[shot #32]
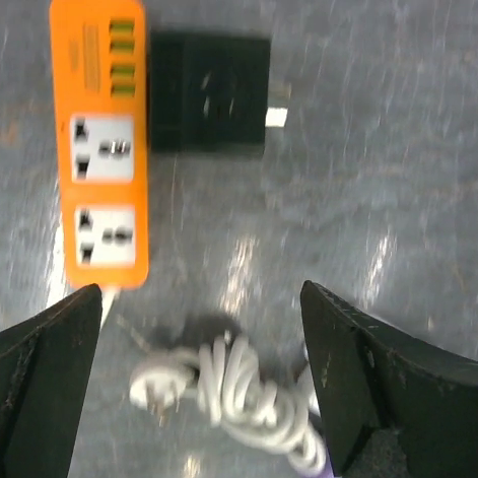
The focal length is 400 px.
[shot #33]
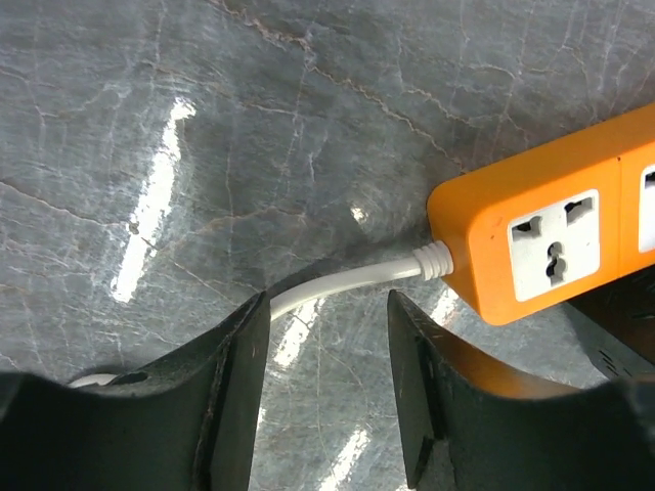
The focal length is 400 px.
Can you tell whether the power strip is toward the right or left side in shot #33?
right
